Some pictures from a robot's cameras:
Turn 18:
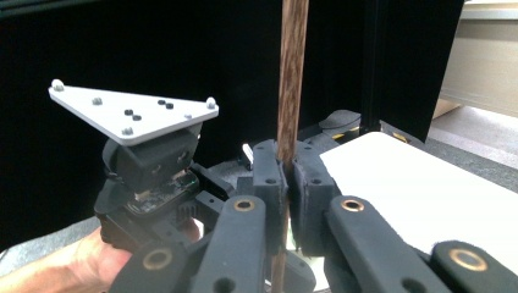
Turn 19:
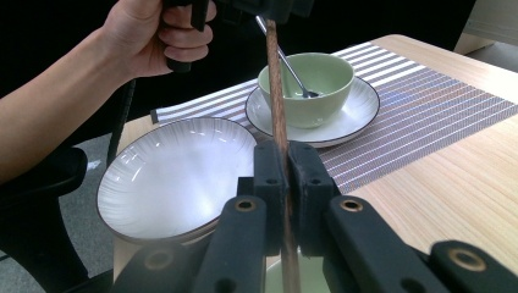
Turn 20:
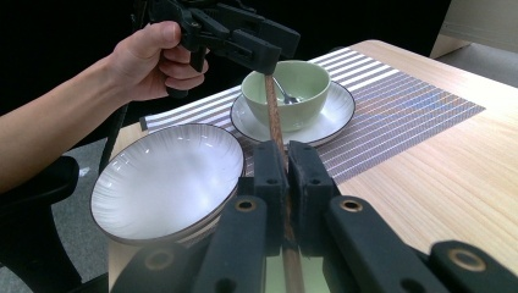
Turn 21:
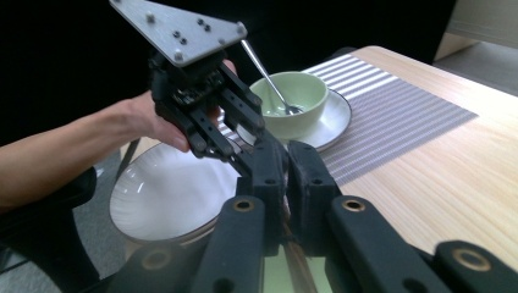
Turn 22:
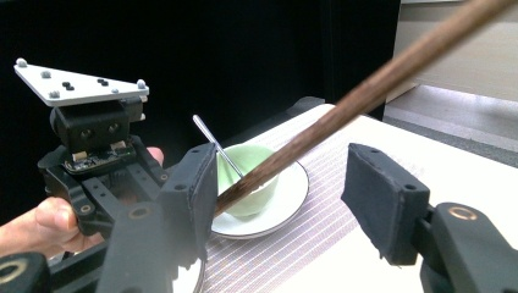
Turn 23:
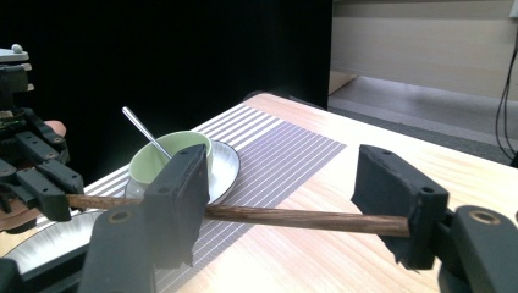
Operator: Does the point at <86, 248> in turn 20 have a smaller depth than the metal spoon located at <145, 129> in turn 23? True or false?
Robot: false
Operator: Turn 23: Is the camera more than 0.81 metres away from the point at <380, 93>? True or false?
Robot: true
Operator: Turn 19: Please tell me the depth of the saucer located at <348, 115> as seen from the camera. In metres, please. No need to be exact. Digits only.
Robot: 0.4
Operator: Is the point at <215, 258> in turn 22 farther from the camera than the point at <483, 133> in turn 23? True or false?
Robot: false
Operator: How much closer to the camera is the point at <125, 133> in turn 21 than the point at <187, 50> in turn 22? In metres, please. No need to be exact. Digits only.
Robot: 0.9
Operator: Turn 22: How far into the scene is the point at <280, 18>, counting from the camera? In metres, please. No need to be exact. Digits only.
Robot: 1.5
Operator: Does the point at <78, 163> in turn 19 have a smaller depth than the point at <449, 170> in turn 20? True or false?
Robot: false
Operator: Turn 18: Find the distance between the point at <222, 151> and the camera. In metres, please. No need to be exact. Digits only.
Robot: 1.4
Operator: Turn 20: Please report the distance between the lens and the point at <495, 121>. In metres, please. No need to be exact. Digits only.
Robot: 0.4
